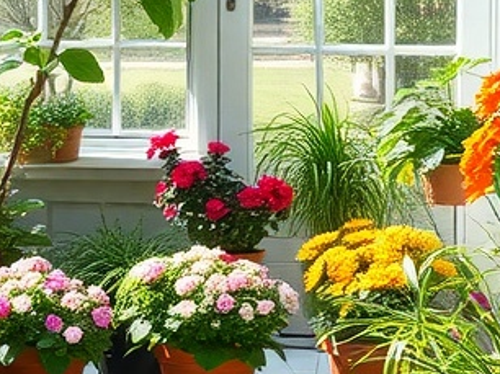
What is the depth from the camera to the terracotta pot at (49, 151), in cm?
670.3
